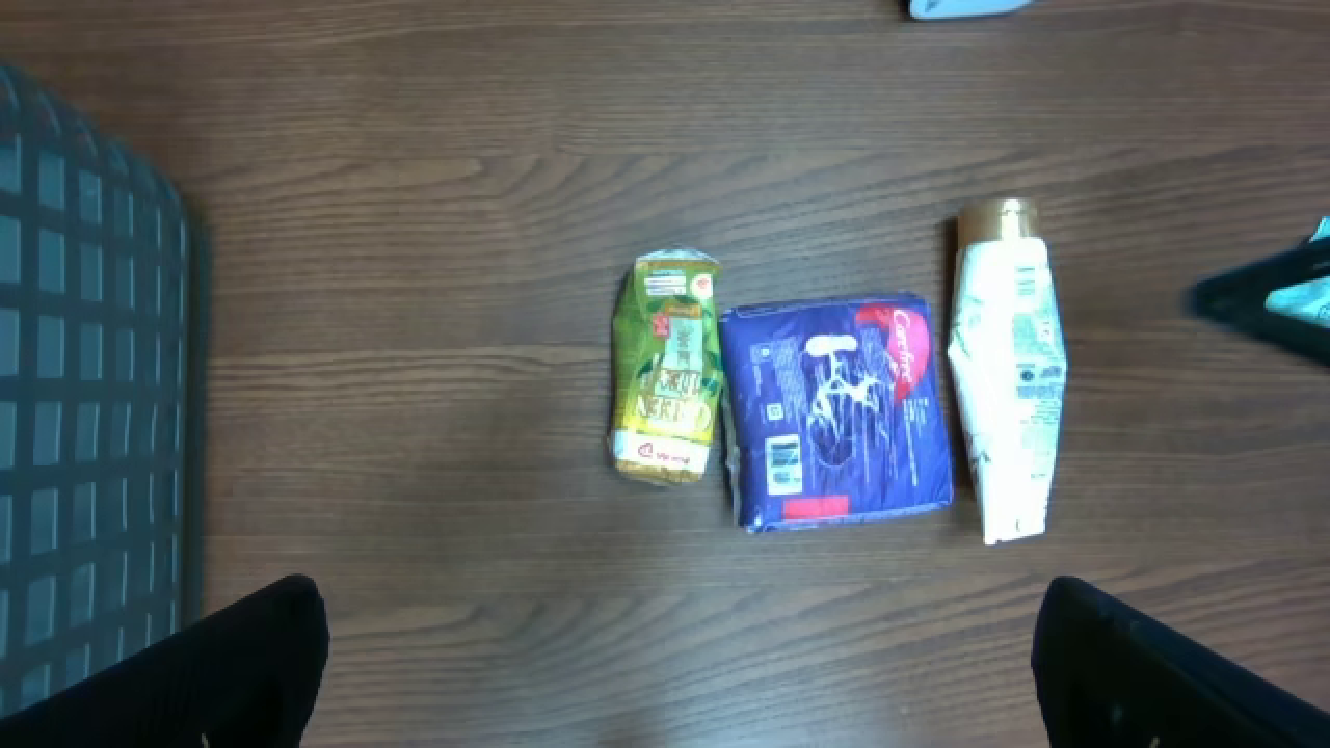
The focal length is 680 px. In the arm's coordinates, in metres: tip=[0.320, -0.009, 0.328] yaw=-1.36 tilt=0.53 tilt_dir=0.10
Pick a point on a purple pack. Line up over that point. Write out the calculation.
Purple pack: pixel (838, 458)
Spot straight below the gripper: (631, 470)
Gap right in the image ~ 0.114 m
Gap up in the image ~ 0.009 m
Image right, in the arm's axes = (cos(yaw), sin(yaw)) = (cos(-1.36), sin(-1.36)) = (0.209, -0.978)
Image up, in the arm's axes = (-sin(yaw), cos(yaw)) = (0.978, 0.209)
Move = gap right * image right + gap up * image up = 0.114 * (0.209, -0.978) + 0.009 * (0.978, 0.209) = (0.033, -0.110) m
Target = tip + move = (0.320, -0.009) + (0.033, -0.110) = (0.353, -0.119) m
Distance to move = sqrt(0.033**2 + (-0.110)**2) = 0.115 m
Lined up before moving (within 0.02 m)? 0.115 >= 0.02, so no
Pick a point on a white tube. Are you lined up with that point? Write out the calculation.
White tube: pixel (1004, 350)
Spot straight below the gripper: (631, 470)
Gap right in the image ~ 0.227 m
Gap up in the image ~ 0.074 m
Image right, in the arm's axes = (cos(yaw), sin(yaw)) = (cos(-1.36), sin(-1.36)) = (0.209, -0.978)
Image up, in the arm's axes = (-sin(yaw), cos(yaw)) = (0.978, 0.209)
Move = gap right * image right + gap up * image up = 0.227 * (0.209, -0.978) + 0.074 * (0.978, 0.209) = (0.120, -0.207) m
Target = tip + move = (0.320, -0.009) + (0.120, -0.207) = (0.440, -0.216) m
Distance to move = sqrt(0.120**2 + (-0.207)**2) = 0.239 m
Lined up (within 0.02 m)? 0.239 >= 0.02, so no
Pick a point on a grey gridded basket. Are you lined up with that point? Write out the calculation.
Grey gridded basket: pixel (104, 256)
Spot straight below the gripper: (631, 470)
Gap right in the image ~ -0.262 m
Gap up in the image ~ 0.106 m
Image right, in the arm's axes = (cos(yaw), sin(yaw)) = (cos(-1.36), sin(-1.36)) = (0.209, -0.978)
Image up, in the arm's axes = (-sin(yaw), cos(yaw)) = (0.978, 0.209)
Move = gap right * image right + gap up * image up = -0.262 * (0.209, -0.978) + 0.106 * (0.978, 0.209) = (0.049, 0.278) m
Target = tip + move = (0.320, -0.009) + (0.049, 0.278) = (0.369, 0.269) m
Distance to move = sqrt(0.049**2 + 0.278**2) = 0.282 m
Lined up (within 0.02 m)? 0.282 >= 0.02, so no
